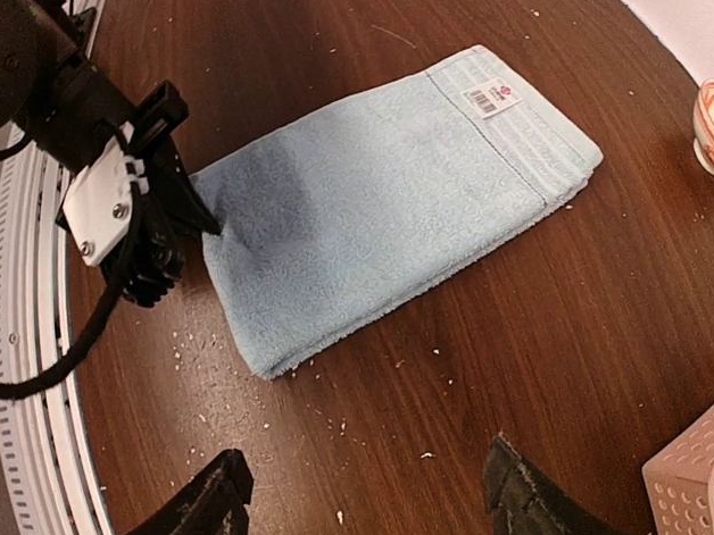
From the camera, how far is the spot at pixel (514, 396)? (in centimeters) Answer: I'd say 22.6 cm.
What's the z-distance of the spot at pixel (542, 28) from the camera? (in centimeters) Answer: I'd estimate 32.6 cm.
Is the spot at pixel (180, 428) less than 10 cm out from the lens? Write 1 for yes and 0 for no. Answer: 0
